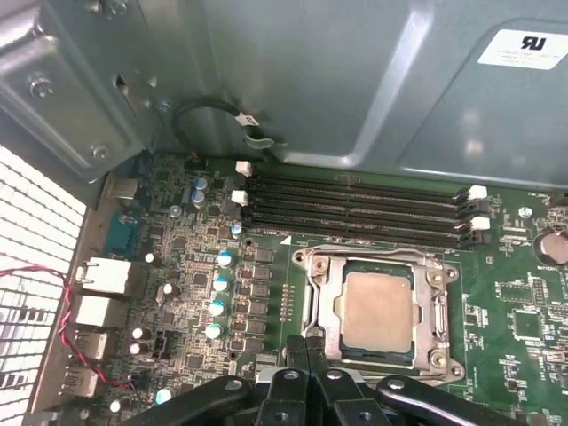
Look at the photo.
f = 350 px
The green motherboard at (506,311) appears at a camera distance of 8.3 inches.
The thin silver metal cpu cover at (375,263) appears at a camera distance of 8.5 inches.
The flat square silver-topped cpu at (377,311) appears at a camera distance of 7.9 inches.
